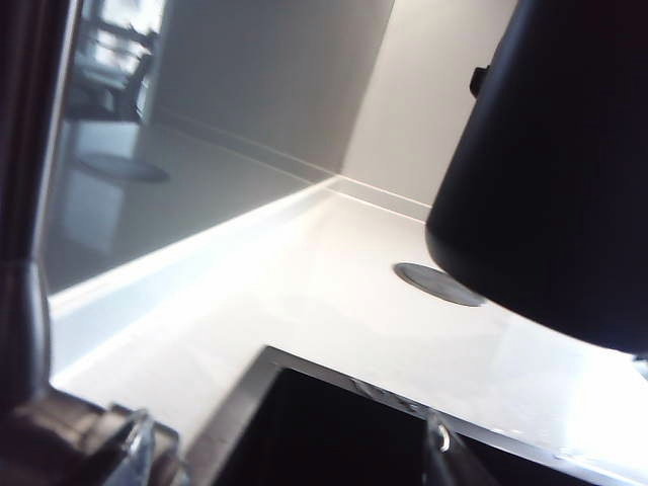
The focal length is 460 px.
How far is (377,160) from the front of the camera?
1384mm

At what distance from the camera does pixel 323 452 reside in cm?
40.6

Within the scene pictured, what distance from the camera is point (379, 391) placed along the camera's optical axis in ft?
1.372

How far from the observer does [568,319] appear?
0.127 metres

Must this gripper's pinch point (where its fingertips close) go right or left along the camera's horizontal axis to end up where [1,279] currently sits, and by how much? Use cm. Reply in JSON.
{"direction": "left", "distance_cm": 10.5}

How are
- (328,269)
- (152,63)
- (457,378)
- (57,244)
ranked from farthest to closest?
(328,269), (457,378), (152,63), (57,244)

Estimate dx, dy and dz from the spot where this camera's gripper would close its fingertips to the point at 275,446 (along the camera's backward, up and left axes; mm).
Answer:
(-309, -139, 40)

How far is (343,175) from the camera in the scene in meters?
1.419

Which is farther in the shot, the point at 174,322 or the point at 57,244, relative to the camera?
the point at 174,322

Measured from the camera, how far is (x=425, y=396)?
432mm

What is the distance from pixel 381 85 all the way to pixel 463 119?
10.03 inches

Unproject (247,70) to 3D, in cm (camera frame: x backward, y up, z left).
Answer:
(-52.1, 19.7, 9.6)

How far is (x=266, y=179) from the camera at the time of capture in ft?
2.373

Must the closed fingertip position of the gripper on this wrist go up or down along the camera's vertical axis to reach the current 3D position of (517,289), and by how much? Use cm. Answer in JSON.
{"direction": "up", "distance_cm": 2.5}

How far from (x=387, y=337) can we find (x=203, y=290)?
0.213m

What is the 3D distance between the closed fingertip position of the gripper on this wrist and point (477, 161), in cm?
9.2

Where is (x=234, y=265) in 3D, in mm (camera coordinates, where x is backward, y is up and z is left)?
(-595, -28, 127)

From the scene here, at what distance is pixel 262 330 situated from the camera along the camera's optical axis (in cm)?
45.7

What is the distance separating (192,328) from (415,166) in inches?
41.17

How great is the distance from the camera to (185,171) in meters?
0.452

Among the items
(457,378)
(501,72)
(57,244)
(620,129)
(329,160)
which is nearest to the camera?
(620,129)

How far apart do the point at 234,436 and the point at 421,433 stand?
0.174m

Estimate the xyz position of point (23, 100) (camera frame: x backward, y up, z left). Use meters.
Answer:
(-0.146, 0.045, 0.098)

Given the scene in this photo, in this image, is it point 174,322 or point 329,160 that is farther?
point 329,160

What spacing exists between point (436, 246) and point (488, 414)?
1.119 ft

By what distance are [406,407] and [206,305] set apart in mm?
221

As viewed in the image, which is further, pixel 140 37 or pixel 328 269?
pixel 328 269
